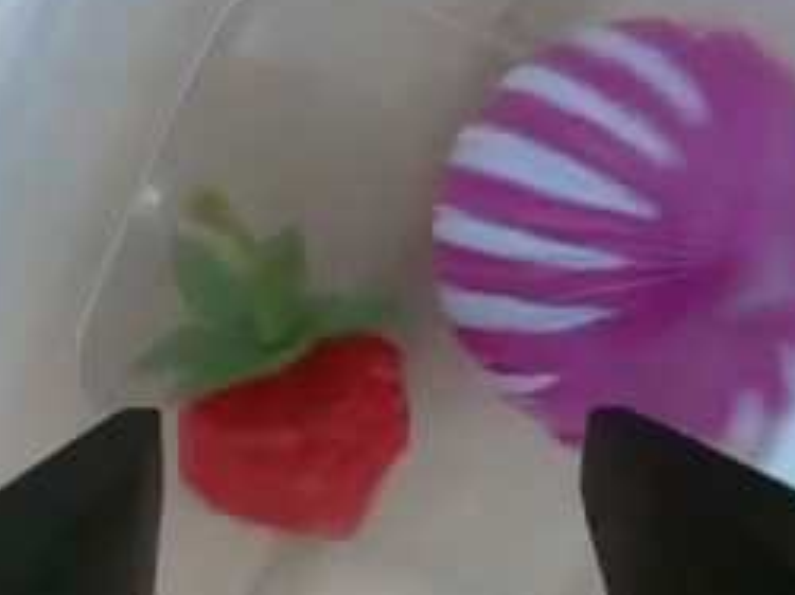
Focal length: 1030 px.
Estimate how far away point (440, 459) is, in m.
0.160
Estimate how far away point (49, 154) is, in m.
0.149
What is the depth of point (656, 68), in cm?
13.4
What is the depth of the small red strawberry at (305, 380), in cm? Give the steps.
Physical span ≈ 3.7 cm
Opposite edges: (168, 335), (409, 415)
Span in pixels = √((409 - 168)² + (415 - 335)²) = 254 px
Depth = focal length × physical span / span in pixels = 1030 × 3.7 / 254 = 15.0 cm
